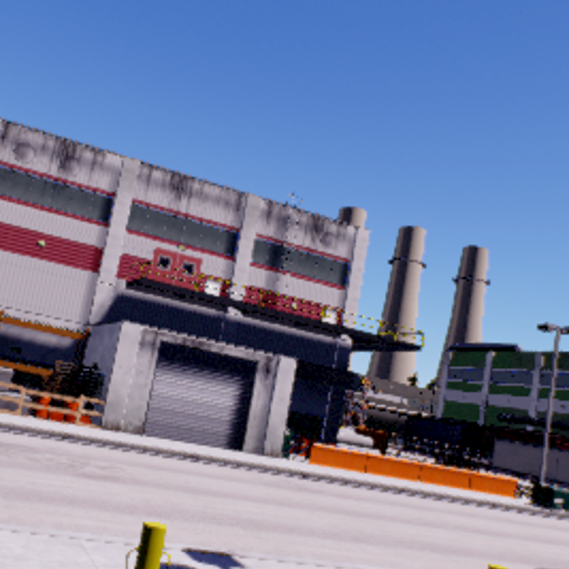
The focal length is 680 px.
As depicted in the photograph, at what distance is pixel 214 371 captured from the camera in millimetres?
32318

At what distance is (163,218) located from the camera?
3990cm

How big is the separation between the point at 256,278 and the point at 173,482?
23959 mm

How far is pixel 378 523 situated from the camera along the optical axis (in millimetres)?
19652

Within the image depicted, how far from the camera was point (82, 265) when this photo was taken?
122 feet

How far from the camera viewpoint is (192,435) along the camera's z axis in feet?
104

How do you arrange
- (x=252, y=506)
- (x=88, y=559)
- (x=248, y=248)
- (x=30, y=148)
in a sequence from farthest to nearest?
1. (x=248, y=248)
2. (x=30, y=148)
3. (x=252, y=506)
4. (x=88, y=559)

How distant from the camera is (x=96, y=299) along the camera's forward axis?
37.3m

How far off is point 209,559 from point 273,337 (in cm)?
3258

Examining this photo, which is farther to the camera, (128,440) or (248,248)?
(248,248)

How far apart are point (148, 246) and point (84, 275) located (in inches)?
164

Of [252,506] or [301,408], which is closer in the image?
[252,506]

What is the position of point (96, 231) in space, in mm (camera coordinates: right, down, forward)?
(-10865, -3001, 37853)

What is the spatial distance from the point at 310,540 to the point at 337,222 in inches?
1265

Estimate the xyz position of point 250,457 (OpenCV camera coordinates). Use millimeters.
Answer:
(-1712, 7788, 30552)

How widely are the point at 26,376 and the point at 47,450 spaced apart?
54.5ft

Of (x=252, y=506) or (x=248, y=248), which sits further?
(x=248, y=248)

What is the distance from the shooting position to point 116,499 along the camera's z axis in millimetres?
14545

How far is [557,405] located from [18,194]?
2680 inches

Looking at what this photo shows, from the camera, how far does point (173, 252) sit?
131ft

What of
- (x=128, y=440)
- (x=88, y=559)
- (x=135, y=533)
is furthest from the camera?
(x=128, y=440)

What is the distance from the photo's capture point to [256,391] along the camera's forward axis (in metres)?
32.9

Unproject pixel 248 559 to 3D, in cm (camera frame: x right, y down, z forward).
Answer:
(-62, 425, 1046)
